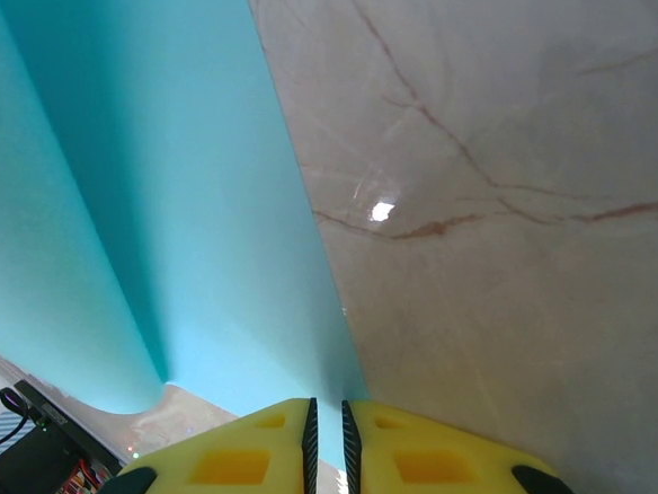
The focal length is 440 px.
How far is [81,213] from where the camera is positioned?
11.6 centimetres

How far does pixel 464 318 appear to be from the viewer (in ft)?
0.200

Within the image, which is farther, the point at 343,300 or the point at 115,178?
the point at 115,178

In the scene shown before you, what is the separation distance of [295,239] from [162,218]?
0.038 m

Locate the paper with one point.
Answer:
[139, 150]

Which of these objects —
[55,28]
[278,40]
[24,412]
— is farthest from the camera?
[24,412]

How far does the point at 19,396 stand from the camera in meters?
0.460

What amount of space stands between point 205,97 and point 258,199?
0.69 inches

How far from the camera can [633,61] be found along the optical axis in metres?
0.036

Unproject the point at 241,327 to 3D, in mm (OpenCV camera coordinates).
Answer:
(-20, 19, 102)

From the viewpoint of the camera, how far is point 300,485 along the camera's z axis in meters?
0.062

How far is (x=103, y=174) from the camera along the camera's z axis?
0.331 feet

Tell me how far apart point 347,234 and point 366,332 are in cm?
1.9

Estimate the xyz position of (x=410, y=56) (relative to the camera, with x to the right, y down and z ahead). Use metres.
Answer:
(0.009, -0.020, 0.046)

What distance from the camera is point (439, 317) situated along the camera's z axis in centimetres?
6.3

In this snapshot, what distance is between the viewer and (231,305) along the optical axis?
9.8cm

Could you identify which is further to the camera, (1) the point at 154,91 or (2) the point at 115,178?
(2) the point at 115,178

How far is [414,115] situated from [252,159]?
0.029 metres
